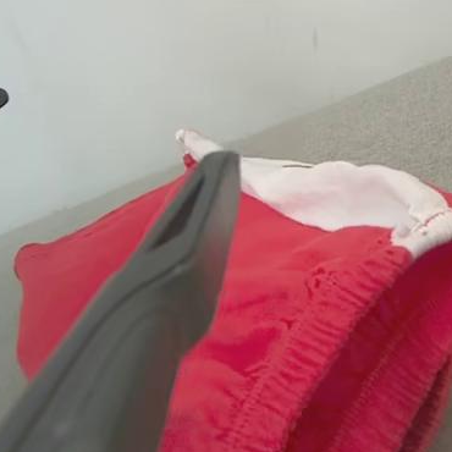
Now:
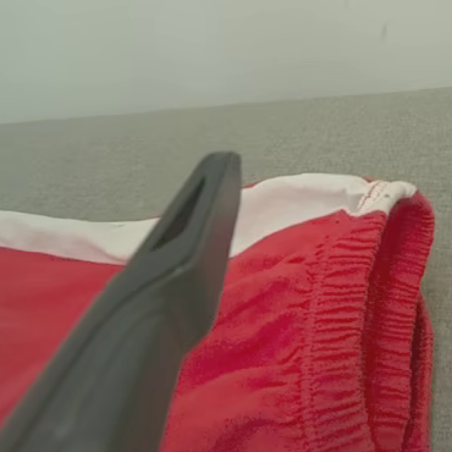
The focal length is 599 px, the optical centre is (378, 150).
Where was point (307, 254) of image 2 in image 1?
hidden
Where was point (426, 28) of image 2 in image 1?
[352, 27]
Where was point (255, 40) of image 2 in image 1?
[192, 89]
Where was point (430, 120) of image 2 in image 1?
[357, 125]
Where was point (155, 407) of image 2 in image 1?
on the gripper
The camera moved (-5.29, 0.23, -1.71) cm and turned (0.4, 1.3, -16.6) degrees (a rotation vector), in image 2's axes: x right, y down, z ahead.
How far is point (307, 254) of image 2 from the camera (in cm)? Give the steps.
Match in image 1: hidden, so can't triangulate
Depth ≈ 19.7 cm
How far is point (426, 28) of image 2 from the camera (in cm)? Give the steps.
Match in image 1: (352, 27)
Lens distortion: small
Corrected for the turn = (352, 27) rotated by (-0.4, -1.3, 16.6) degrees = (374, 27)
Shift in x = 374 − 426 = -52 px
Pixels from centre = 374 − 378 = -4 px
Depth = (focal length × move right − pixels from centre × move ahead) ÷ shift = (599 × (-5.29) − (-4) × (-1.71)) ÷ (-52) = (-3168.71 − 6.84) ÷ (-52) = -3175.55 ÷ (-52) = 61.1 cm
